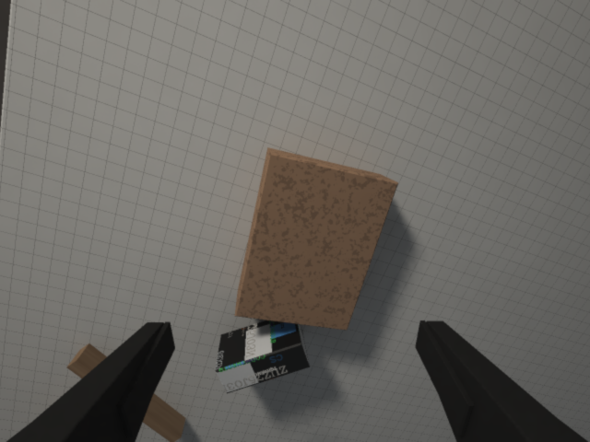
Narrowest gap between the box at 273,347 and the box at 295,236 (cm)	0.8 cm
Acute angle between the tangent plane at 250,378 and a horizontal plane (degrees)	0°
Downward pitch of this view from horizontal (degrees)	70°
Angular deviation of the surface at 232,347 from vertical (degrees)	0°
